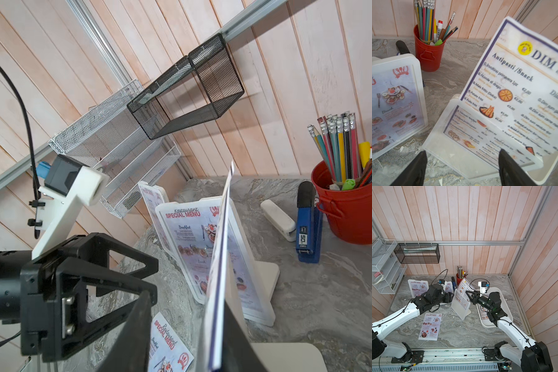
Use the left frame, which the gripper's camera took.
What is the separation between the fingertips and the blue stapler at pixel (306, 225)?
[A] 0.376 m
[B] 0.225 m
[C] 0.135 m
[D] 0.628 m
A

